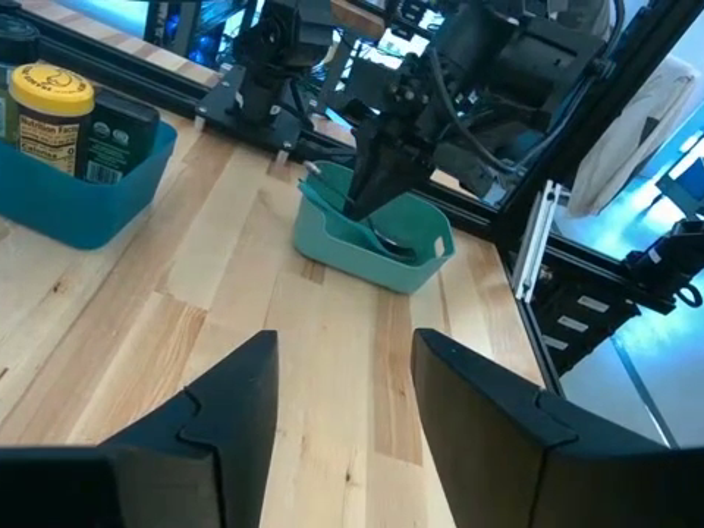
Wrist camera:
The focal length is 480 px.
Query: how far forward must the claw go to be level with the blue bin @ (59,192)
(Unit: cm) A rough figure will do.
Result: 23
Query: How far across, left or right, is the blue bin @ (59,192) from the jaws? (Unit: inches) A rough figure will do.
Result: left: 7
